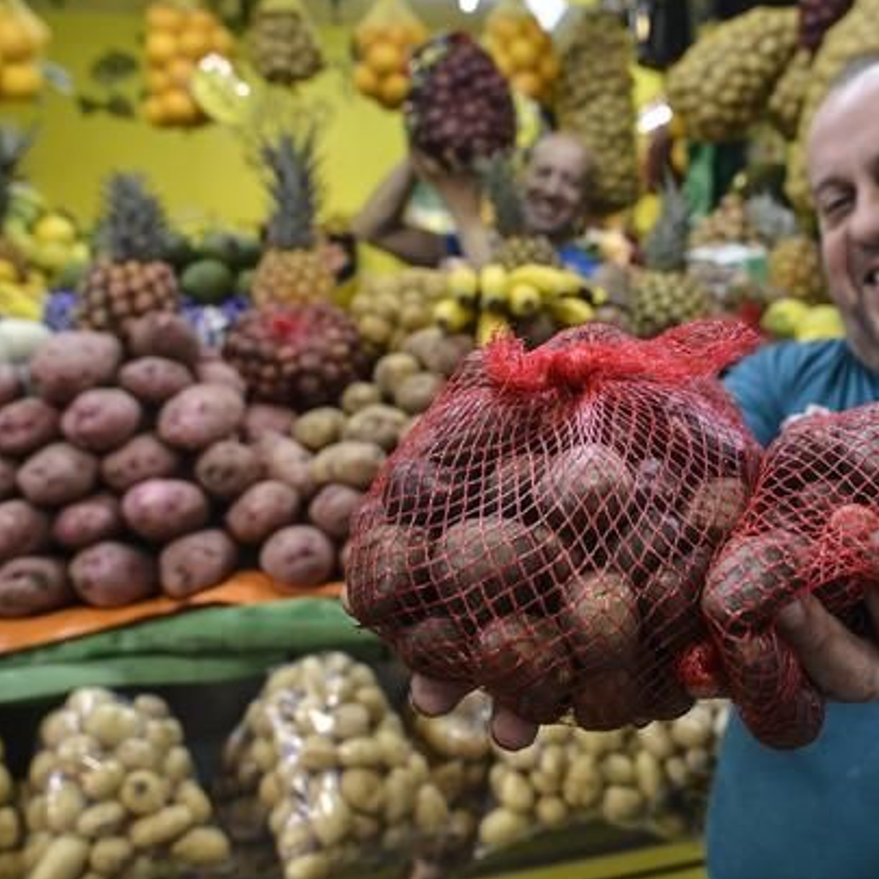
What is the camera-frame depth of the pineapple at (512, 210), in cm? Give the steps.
Edge pixels: (495, 155), (547, 266)
Physical span across the view: about 36.7 cm
Span in pixels = sqrt((547 - 495)^2 + (266 - 155)^2) = 123 px
Focal length: about 990 px
Distance from the camera = focal length * physical span / span in pixels = 990 * 36.7 / 123 = 295.4 cm
